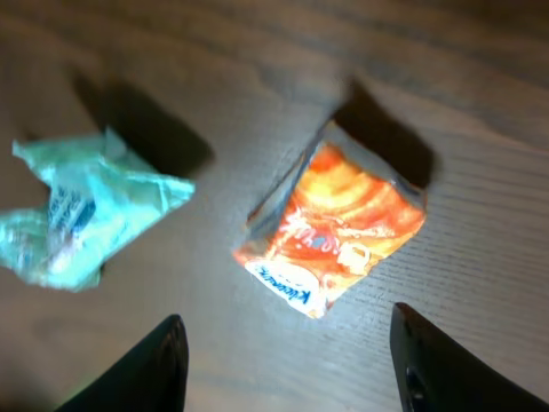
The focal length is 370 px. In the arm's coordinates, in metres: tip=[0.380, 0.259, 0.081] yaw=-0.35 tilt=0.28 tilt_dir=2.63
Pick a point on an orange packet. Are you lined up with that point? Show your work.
Orange packet: pixel (341, 213)
Spot straight below the gripper: (319, 238)
Error right in the picture ≈ 0.007 m
Error up in the picture ≈ 0.012 m
Picture right, in the arm's axes = (cos(yaw), sin(yaw)) = (cos(-0.35), sin(-0.35)) = (0.939, -0.343)
Picture up, in the arm's axes = (-sin(yaw), cos(yaw)) = (0.343, 0.939)
Move = error right × picture right + error up × picture up = 0.007 × (0.939, -0.343) + 0.012 × (0.343, 0.939) = (0.011, 0.009) m
Goal = tip + move = (0.380, 0.259) + (0.011, 0.009) = (0.391, 0.268) m
Length of the move = √(0.011² + 0.009²) = 0.014 m
Lined up (within 0.02 m)? 0.014 < 0.02, so yes
